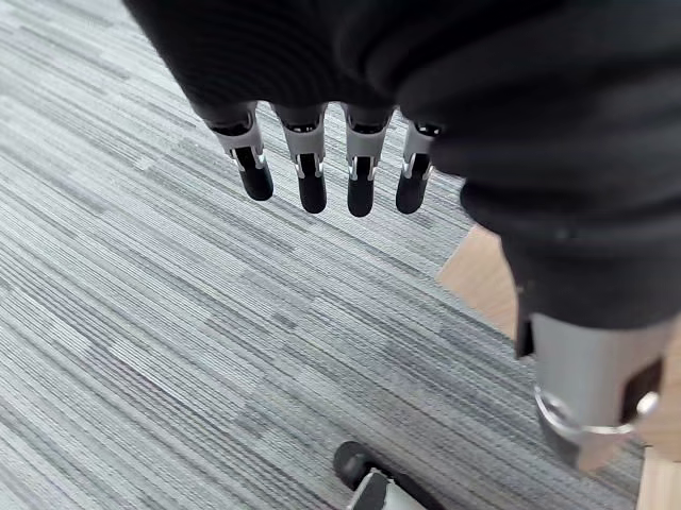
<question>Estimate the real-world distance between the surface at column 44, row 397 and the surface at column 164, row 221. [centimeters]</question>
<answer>roughly 34.4 centimeters</answer>
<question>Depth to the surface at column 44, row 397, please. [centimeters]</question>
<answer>roughly 49.6 centimeters</answer>
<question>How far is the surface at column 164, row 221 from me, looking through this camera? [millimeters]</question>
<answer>roughly 645 millimeters</answer>
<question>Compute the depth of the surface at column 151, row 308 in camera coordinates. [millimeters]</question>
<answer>roughly 566 millimeters</answer>
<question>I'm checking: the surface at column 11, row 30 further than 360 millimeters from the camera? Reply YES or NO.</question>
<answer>YES</answer>
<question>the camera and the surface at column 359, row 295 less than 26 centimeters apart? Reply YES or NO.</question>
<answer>NO</answer>
